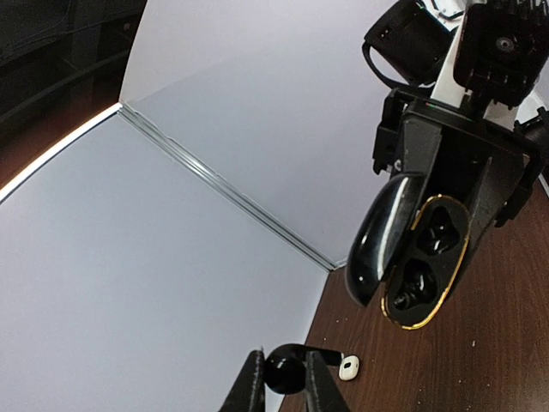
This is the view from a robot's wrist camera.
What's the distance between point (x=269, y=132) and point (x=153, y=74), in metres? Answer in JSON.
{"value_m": 0.418}
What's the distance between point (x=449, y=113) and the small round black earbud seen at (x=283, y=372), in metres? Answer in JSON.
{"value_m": 0.146}
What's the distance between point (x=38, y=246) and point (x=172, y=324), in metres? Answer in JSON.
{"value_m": 0.414}
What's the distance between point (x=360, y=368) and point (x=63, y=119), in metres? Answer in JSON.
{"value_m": 3.054}
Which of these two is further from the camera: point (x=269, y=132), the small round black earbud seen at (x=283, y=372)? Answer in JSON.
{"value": "point (x=269, y=132)"}
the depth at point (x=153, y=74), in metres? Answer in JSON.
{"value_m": 0.758}
